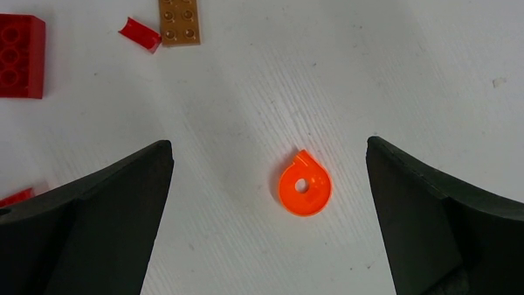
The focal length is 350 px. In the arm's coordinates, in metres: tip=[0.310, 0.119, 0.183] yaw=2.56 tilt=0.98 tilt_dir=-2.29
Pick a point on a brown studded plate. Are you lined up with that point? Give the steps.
Brown studded plate: pixel (178, 8)
Where the gripper would land if lowered vertically: (239, 141)
Gap right in the image ~ -0.053 m
Gap up in the image ~ 0.114 m
Image right, in the arm's axes = (cos(yaw), sin(yaw)) = (cos(2.56), sin(2.56)) = (-0.836, 0.549)
Image up, in the arm's axes = (-sin(yaw), cos(yaw)) = (-0.549, -0.836)
Move = gap right * image right + gap up * image up = -0.053 * (-0.836, 0.549) + 0.114 * (-0.549, -0.836) = (-0.018, -0.124) m
New position = tip + move = (0.310, 0.119) + (-0.018, -0.124) = (0.292, -0.005) m
Length of the move = sqrt((-0.018)**2 + (-0.124)**2) = 0.125 m
Lined up (within 0.02 m)? 0.125 >= 0.02, so no
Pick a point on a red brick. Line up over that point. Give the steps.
Red brick: pixel (19, 56)
Where the gripper would land if lowered vertically: (239, 141)
Gap right in the image ~ -0.168 m
Gap up in the image ~ 0.067 m
Image right, in the arm's axes = (cos(yaw), sin(yaw)) = (cos(2.56), sin(2.56)) = (-0.836, 0.549)
Image up, in the arm's axes = (-sin(yaw), cos(yaw)) = (-0.549, -0.836)
Move = gap right * image right + gap up * image up = -0.168 * (-0.836, 0.549) + 0.067 * (-0.549, -0.836) = (0.104, -0.148) m
New position = tip + move = (0.310, 0.119) + (0.104, -0.148) = (0.414, -0.029) m
Length of the move = sqrt(0.104**2 + (-0.148)**2) = 0.181 m
Already lined up (within 0.02 m)? 0.181 >= 0.02, so no
